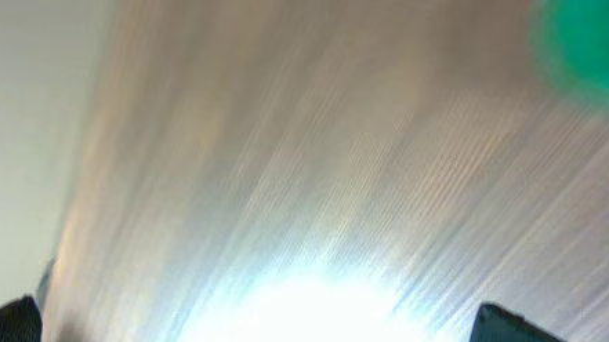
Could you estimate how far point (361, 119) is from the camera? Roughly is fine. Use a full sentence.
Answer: Looking through the camera, point (361, 119) is about 319 millimetres away.
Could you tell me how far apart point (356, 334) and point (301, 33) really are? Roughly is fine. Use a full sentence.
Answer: From point (356, 334) to point (301, 33) it is 228 millimetres.
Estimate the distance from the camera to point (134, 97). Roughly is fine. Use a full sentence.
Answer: Along the camera's viewing axis, point (134, 97) is 450 millimetres out.
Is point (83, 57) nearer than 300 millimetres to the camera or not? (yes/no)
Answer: no
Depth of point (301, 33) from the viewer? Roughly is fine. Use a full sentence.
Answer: The picture puts point (301, 33) at a depth of 338 millimetres.
